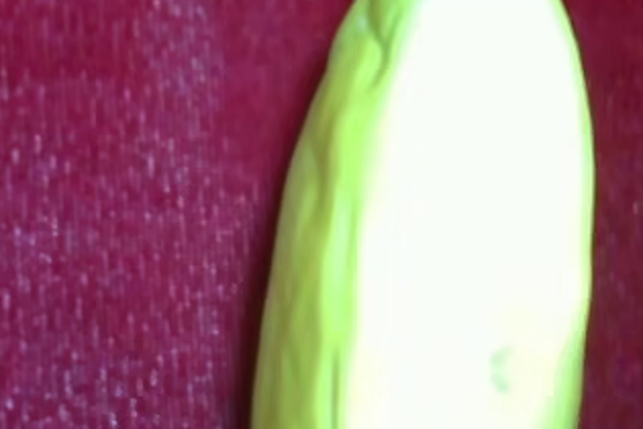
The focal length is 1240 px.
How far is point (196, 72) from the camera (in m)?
0.162
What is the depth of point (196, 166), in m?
0.161
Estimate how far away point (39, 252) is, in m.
0.157
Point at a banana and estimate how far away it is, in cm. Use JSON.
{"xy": [427, 303], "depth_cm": 12.8}
